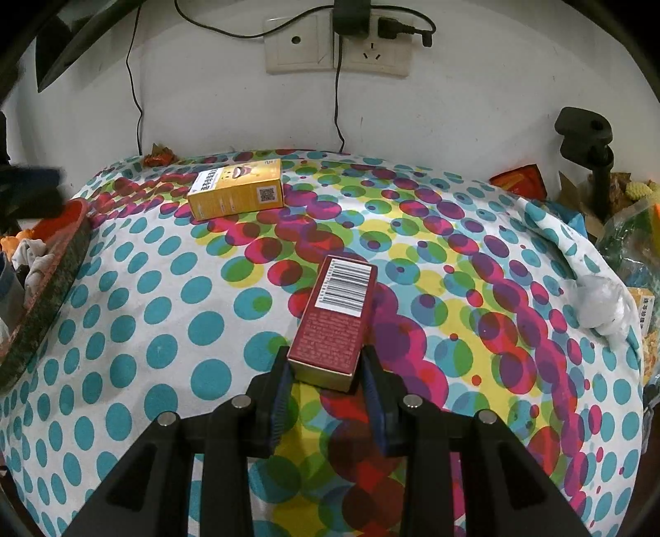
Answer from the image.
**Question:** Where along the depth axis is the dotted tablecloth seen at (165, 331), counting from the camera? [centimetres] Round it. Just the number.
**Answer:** 14

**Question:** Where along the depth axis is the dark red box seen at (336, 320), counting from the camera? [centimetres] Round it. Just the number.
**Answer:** 11

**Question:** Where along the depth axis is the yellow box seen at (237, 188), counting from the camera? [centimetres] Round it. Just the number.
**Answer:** 20

